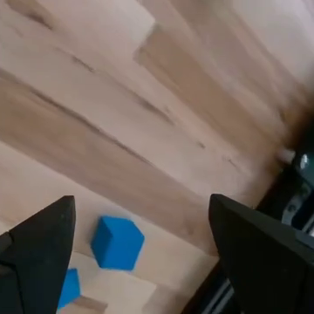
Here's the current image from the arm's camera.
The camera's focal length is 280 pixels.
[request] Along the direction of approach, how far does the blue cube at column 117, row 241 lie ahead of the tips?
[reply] ~83 millimetres
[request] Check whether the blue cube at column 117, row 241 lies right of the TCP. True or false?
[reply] False
